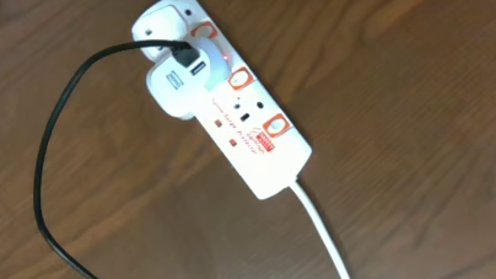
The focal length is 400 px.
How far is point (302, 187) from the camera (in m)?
0.377
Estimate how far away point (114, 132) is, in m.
0.400
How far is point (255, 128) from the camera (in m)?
0.355
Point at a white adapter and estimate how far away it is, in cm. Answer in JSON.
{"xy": [209, 89], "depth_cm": 33.4}
